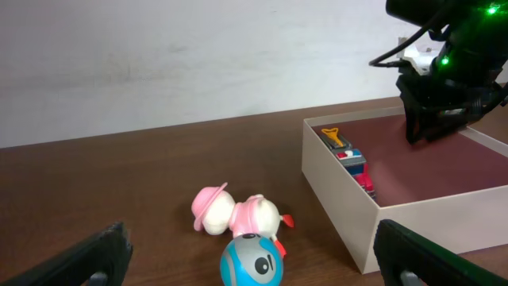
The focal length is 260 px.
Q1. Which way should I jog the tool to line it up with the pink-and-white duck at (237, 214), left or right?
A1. Should be left.

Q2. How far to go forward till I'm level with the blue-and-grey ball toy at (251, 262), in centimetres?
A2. 8.1 centimetres from the fingertips.

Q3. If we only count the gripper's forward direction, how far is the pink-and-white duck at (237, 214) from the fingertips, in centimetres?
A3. Roughly 16.1 centimetres.

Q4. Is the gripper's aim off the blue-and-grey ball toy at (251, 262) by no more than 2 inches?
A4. no

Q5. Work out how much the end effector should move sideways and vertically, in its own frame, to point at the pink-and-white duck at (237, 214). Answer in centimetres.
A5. The gripper should go 2.0 centimetres left and 13.2 centimetres down.

